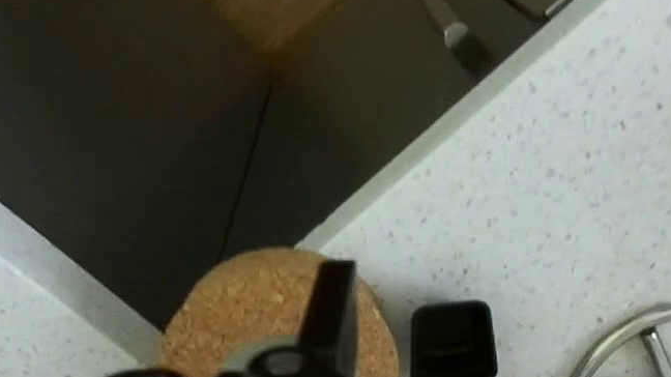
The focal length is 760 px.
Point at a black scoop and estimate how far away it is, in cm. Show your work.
Location: (455, 344)
Edges: (409, 369), (497, 369)
Size in pixels = 497 − 409 = 88 px
Actual size ≈ 4.6 cm
Depth = focal length × actual size ÷ size in pixels = 760 × 4.6 ÷ 88 = 39.7 cm
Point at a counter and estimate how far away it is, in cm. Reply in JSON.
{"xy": [658, 128], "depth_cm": 36.7}
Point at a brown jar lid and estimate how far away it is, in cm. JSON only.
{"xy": [238, 297], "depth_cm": 34.6}
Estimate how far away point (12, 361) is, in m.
0.384
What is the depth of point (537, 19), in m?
0.412
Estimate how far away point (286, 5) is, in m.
1.249
